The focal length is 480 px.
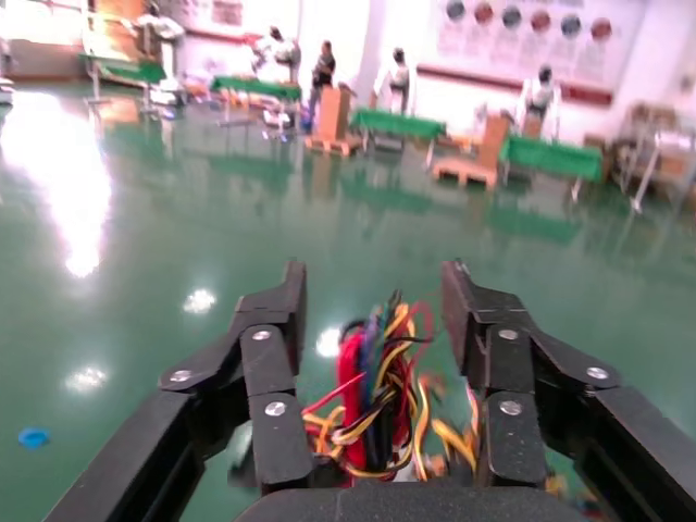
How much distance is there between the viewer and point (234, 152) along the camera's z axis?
221.07 inches

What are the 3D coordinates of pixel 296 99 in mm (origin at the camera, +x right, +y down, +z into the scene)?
(-804, -2502, 7357)

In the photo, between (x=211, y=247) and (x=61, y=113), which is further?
(x=61, y=113)

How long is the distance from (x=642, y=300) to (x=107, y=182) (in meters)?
4.304

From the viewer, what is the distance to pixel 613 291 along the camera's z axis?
11.988ft

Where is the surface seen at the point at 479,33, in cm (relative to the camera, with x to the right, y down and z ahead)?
(221.8, -386.5, 805.8)

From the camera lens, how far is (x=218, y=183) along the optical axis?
14.321 ft

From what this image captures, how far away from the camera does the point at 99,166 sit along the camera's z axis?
4187 millimetres

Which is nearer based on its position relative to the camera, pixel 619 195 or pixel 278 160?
pixel 278 160

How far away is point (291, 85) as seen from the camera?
7.428 meters

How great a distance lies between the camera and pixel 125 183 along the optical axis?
12.771 ft

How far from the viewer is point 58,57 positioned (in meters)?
8.351

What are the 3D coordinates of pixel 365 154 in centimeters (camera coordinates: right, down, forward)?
(25.9, -155.2, 697.0)

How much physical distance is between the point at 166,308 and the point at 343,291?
987 mm

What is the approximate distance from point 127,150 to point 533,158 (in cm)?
503.0

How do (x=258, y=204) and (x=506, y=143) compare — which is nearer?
(x=258, y=204)

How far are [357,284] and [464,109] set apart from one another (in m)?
6.564

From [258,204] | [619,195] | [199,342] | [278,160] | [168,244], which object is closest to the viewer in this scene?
[199,342]

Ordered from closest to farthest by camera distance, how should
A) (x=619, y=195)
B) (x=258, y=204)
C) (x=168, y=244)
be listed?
(x=168, y=244), (x=258, y=204), (x=619, y=195)

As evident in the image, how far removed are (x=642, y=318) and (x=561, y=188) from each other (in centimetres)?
471.5

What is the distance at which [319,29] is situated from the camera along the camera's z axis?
8.524 meters

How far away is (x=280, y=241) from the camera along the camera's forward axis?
3327 millimetres

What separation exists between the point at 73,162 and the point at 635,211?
276.53 inches
